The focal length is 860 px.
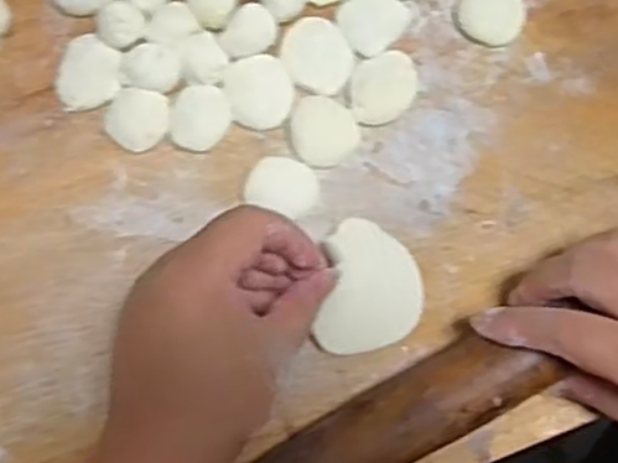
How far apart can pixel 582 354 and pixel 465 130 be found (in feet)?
0.433

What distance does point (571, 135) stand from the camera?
1.338ft

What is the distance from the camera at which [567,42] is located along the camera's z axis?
0.416 m

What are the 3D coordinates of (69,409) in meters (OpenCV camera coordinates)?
(-0.109, 0.081, 0.400)

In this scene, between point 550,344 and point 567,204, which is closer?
point 550,344

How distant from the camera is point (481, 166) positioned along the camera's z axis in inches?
16.05

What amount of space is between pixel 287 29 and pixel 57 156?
0.128m

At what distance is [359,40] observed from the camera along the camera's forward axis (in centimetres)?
41.9

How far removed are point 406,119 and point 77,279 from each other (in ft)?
0.572

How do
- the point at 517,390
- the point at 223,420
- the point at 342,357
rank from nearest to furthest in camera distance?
the point at 223,420 < the point at 517,390 < the point at 342,357

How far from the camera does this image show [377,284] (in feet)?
1.295

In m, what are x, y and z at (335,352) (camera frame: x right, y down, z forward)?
(0.012, 0.055, 0.391)

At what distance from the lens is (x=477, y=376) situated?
1.157ft

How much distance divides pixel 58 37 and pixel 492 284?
246mm

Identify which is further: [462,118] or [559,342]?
[462,118]

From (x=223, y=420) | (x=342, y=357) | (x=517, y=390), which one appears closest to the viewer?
(x=223, y=420)

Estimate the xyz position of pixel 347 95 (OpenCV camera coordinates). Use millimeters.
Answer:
(19, -66, 413)

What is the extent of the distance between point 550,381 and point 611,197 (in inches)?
4.00

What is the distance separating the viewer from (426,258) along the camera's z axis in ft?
1.310

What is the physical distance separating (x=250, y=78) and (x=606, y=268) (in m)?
0.190

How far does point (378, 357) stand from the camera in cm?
39.3

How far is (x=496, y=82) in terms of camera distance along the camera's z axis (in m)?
0.413
